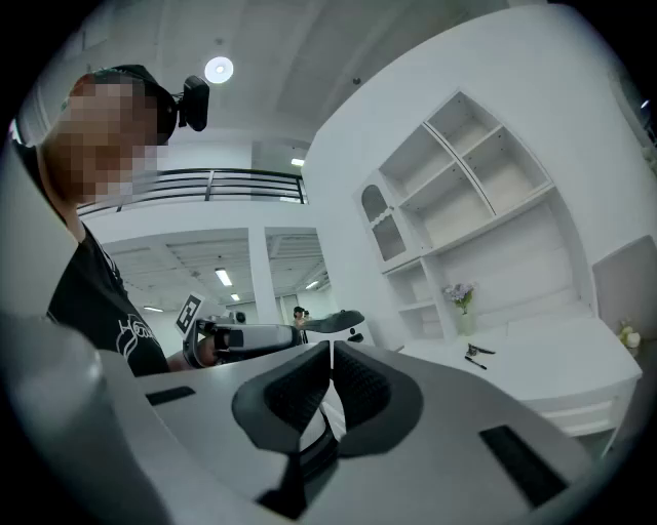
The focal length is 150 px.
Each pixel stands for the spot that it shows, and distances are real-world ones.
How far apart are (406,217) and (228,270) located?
3.840 metres

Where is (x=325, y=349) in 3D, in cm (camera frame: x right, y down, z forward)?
(-0.3, 5.9, 10.2)

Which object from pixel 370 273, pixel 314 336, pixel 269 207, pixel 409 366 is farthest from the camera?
pixel 269 207

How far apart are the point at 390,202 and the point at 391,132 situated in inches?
31.16

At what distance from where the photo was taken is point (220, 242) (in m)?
2.383

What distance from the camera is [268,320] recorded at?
1632mm

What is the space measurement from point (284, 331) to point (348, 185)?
5.948 ft

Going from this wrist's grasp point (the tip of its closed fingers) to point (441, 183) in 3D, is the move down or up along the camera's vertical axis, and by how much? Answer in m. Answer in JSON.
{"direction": "up", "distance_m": 0.518}

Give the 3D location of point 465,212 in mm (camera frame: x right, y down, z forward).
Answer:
(793, -316, 708)

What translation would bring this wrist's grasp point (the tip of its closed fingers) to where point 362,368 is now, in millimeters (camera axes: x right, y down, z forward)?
(25, 4, -31)

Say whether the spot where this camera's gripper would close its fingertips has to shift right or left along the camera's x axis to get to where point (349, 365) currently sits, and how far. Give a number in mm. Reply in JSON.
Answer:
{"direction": "right", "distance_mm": 19}

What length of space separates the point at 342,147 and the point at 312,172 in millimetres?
889

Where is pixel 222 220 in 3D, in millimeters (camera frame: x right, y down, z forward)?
(-1416, -596, 1738)

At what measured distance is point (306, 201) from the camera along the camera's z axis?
282.4cm

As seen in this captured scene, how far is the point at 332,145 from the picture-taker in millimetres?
1839

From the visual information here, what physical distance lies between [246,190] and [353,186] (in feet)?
6.374

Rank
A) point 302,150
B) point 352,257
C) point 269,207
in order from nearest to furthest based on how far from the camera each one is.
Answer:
1. point 352,257
2. point 269,207
3. point 302,150

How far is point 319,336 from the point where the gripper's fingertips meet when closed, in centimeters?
114.5

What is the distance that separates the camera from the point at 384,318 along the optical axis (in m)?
1.360

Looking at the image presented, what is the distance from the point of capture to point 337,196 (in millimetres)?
1863

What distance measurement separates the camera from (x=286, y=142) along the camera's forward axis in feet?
9.930

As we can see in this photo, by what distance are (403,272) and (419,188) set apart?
0.606 metres

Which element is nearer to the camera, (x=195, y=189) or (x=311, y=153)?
(x=195, y=189)

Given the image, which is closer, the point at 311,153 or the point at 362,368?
the point at 362,368

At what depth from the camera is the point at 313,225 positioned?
2.449m

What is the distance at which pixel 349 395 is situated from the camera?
0.085m

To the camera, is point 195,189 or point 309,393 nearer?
point 309,393
